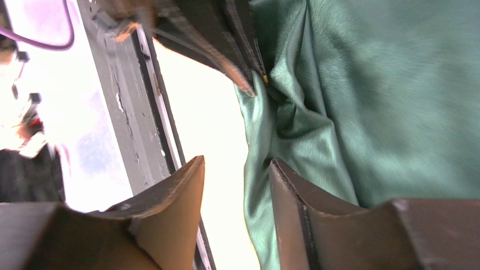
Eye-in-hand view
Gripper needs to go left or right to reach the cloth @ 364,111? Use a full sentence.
The cloth @ 364,111 lies to the gripper's right.

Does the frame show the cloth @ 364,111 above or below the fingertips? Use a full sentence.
In the frame, the cloth @ 364,111 is above the fingertips.

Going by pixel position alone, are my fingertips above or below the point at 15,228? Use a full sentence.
In the picture, the fingertips are above the point at 15,228.

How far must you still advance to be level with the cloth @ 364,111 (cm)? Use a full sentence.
To be level with the cloth @ 364,111, the gripper must still advance 2.1cm.

